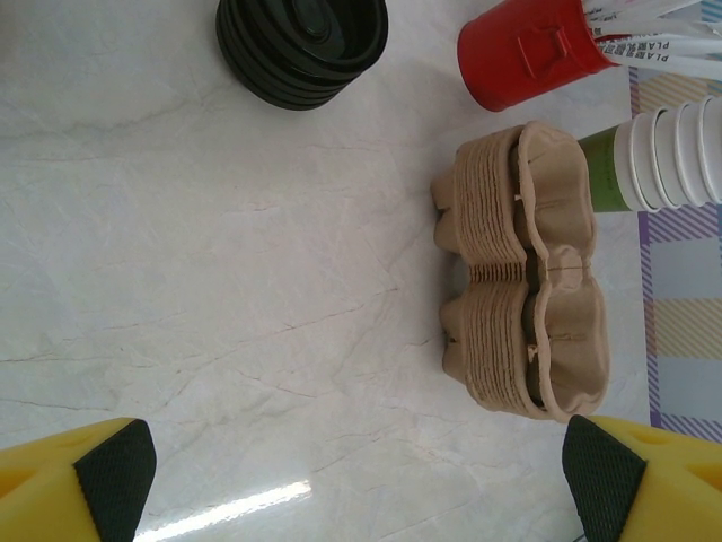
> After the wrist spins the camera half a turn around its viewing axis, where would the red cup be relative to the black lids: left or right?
left
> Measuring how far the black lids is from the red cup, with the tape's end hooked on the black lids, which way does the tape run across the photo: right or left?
right
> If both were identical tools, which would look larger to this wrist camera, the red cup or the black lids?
the black lids
